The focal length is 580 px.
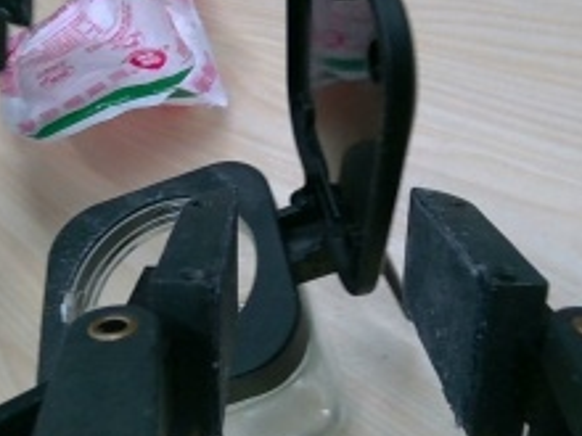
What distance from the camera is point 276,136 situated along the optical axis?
30.5 centimetres

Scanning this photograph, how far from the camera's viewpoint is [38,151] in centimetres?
34.8

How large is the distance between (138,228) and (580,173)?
0.607ft

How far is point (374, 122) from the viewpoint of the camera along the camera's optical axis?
96 millimetres

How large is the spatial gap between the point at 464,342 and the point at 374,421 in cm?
13.9

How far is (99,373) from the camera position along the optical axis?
2.43 inches

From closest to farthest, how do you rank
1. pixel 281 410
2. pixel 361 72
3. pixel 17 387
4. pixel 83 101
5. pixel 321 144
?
pixel 361 72
pixel 321 144
pixel 281 410
pixel 17 387
pixel 83 101

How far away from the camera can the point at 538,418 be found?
7.4cm

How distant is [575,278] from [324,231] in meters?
0.12

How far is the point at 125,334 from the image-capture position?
0.07 meters

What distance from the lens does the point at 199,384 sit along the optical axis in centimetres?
7.6

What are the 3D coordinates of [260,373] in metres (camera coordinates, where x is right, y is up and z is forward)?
(-0.007, -0.037, 0.139)

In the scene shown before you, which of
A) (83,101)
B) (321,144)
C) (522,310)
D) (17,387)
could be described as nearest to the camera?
(522,310)

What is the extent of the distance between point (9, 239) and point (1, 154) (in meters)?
0.08

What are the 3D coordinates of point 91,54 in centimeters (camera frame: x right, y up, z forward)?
(-11.3, 9.3, 31.8)

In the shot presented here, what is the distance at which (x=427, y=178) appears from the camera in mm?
265

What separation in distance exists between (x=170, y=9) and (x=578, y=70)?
8.11 inches

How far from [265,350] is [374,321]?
0.318ft

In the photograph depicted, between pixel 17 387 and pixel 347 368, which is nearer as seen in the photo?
pixel 347 368

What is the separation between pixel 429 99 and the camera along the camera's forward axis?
295 millimetres

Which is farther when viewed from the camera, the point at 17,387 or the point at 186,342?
the point at 17,387

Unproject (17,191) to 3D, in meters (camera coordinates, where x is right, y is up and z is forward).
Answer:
(-0.160, 0.015, 0.329)
